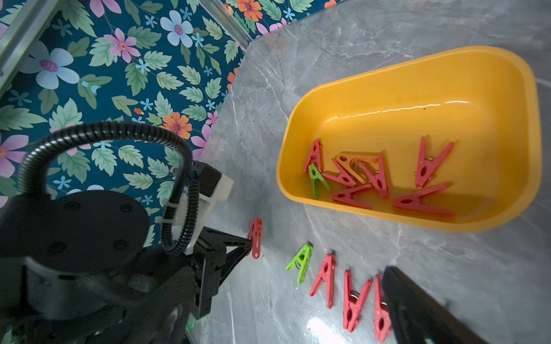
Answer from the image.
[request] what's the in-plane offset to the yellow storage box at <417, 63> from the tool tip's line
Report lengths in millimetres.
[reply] Right by 143 mm; up by 89 mm
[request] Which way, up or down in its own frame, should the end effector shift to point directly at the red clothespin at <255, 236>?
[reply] Down
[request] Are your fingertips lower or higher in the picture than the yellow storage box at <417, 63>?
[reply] Lower
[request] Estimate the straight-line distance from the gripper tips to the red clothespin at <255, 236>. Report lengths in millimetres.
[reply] 199 mm
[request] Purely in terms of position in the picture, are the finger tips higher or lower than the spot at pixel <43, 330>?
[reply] Higher
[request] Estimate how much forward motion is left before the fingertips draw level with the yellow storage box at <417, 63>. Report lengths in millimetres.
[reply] 172 mm
